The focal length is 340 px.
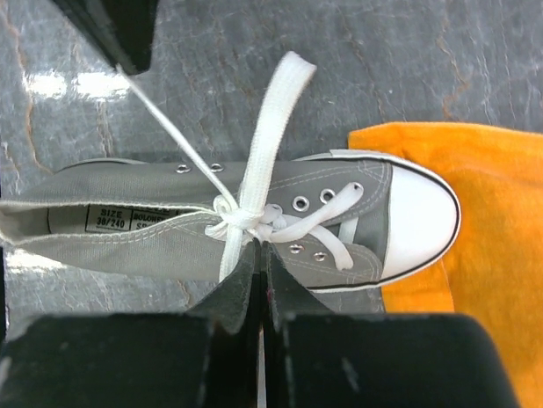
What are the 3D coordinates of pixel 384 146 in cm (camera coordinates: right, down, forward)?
(7.9, -4.0, 24.0)

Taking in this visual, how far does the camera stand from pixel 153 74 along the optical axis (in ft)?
0.703

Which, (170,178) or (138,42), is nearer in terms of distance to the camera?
(138,42)

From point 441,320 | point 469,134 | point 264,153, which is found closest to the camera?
point 441,320

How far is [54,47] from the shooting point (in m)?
0.204

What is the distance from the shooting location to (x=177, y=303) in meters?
0.227

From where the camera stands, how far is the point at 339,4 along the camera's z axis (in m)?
0.231

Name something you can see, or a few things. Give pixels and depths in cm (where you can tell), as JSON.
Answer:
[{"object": "shoe", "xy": [119, 233]}, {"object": "knot", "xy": [242, 215], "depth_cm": 14.4}]

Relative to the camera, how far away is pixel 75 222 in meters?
0.191

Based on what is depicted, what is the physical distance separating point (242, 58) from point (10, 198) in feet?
0.501

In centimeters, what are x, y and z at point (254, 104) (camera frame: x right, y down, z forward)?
(-1.1, -6.6, 22.6)

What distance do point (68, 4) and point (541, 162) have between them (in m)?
0.264

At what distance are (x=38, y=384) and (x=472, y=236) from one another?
235 mm

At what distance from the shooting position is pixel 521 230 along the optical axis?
0.617 ft

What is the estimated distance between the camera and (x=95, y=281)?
0.714ft

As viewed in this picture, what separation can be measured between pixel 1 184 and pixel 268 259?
0.186 meters

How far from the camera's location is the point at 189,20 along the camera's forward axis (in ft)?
0.707

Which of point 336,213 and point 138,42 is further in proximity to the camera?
point 336,213
